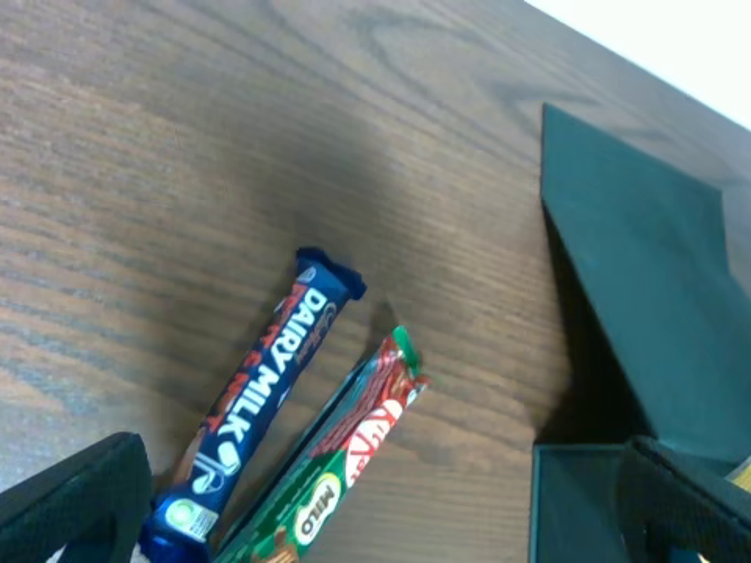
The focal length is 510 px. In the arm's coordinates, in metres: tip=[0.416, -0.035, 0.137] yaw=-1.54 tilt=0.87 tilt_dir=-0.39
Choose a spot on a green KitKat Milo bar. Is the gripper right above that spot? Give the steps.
Green KitKat Milo bar: pixel (271, 538)
Spot straight below the gripper: (237, 454)
Gap right in the image ~ 0.016 m
Gap up in the image ~ -0.032 m
Image right, in the arm's axes = (cos(yaw), sin(yaw)) = (cos(-1.54), sin(-1.54)) = (0.031, -1.000)
Image up, in the arm's axes = (-sin(yaw), cos(yaw)) = (1.000, 0.031)
Move = gap right * image right + gap up * image up = 0.016 * (0.031, -1.000) + (-0.032) * (1.000, 0.031) = (-0.032, -0.017) m
Target = tip + move = (0.416, -0.035) + (-0.032, -0.017) = (0.384, -0.052) m
Length of the move = sqrt((-0.032)**2 + (-0.017)**2) = 0.036 m
Lined up (within 0.02 m)? 0.036 >= 0.02, so no
